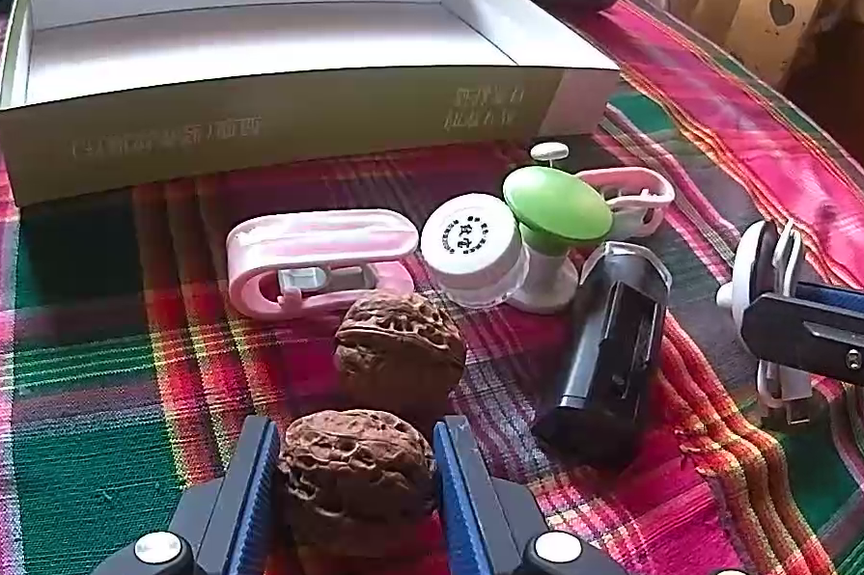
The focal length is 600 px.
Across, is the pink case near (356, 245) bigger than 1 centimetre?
yes
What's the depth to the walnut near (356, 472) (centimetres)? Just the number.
10.1
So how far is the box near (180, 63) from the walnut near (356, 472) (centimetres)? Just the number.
20.3
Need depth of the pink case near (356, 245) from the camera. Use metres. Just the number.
0.146
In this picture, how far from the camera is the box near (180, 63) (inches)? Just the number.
9.4
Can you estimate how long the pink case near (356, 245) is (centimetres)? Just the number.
4.2
